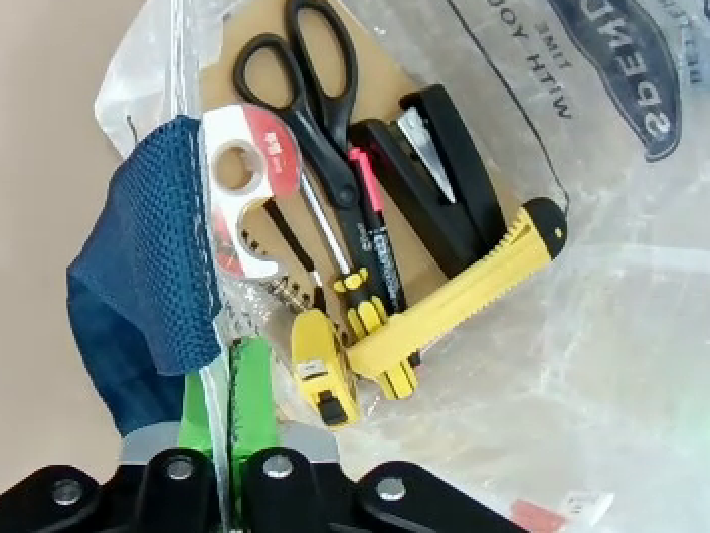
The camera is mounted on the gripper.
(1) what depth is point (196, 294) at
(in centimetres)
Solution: 12.3 cm
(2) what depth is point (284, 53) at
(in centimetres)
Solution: 37.6 cm
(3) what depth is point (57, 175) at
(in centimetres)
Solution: 35.9 cm
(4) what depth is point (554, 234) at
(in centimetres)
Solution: 38.2 cm
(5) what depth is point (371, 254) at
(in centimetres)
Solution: 38.7 cm
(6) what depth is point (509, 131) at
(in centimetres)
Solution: 38.6 cm
